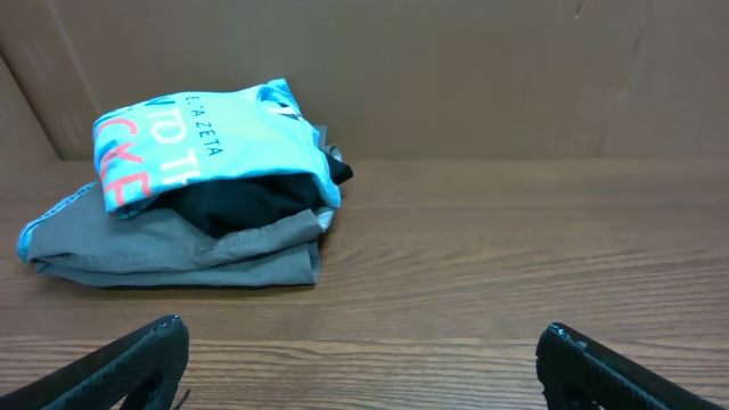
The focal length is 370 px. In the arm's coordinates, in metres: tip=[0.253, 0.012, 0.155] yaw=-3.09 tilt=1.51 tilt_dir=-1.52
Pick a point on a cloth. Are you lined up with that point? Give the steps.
Cloth: pixel (186, 138)
Where the gripper would land if lowered straight down: below the picture
Offset right in the picture ≈ -0.178 m
Offset up in the picture ≈ 0.280 m
Picture right, in the arm's axes = (cos(yaw), sin(yaw)) = (cos(-3.09), sin(-3.09)) = (-0.999, -0.052)
Picture up, in the arm's axes = (-sin(yaw), cos(yaw)) = (0.052, -0.999)
Move = offset right × picture right + offset up × picture up = -0.178 × (-0.999, -0.052) + 0.280 × (0.052, -0.999) = (0.192, -0.270) m
New position = tip + move = (0.253, 0.012) + (0.192, -0.270) = (0.445, -0.258) m
Distance to move = √(0.192² + (-0.270)²) = 0.331 m
Lined up (within 0.02 m)? 0.331 ≥ 0.02, so no
